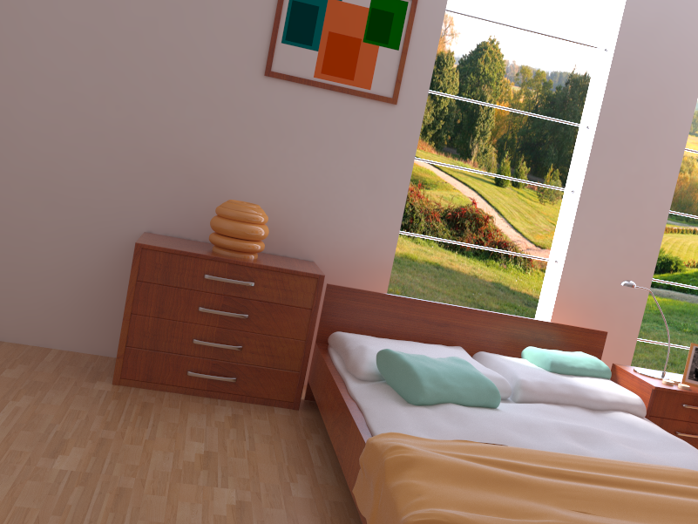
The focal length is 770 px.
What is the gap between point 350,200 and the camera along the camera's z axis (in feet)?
12.3

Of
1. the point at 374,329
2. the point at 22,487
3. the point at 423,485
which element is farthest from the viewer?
the point at 374,329

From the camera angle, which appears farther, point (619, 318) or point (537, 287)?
point (537, 287)

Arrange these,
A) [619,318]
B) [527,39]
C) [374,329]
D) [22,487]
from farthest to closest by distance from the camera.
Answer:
1. [527,39]
2. [619,318]
3. [374,329]
4. [22,487]

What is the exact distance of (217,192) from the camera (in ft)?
12.0

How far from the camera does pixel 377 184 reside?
3774 mm

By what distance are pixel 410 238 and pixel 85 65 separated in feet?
10.2

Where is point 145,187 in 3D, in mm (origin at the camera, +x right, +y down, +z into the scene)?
(-946, -348, 3593)

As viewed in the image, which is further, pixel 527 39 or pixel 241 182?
pixel 527 39

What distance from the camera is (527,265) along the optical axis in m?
6.12

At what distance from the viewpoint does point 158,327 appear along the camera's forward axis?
10.8ft

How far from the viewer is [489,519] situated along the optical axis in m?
1.84

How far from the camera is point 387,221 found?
381 cm

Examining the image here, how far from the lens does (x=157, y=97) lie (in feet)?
11.6

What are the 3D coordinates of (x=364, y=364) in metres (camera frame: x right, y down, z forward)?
(0.06, 0.40, 3.00)

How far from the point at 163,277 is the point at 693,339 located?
14.8 ft

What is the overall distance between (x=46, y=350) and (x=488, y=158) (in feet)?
12.0

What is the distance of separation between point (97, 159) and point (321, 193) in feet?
3.44

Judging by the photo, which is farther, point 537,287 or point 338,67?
point 537,287

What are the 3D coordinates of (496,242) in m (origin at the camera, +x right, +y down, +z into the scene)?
(1.16, -0.15, 6.09)

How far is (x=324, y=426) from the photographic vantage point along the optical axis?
3297mm

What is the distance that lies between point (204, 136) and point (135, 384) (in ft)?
3.85

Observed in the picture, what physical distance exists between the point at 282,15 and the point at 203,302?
1378 millimetres
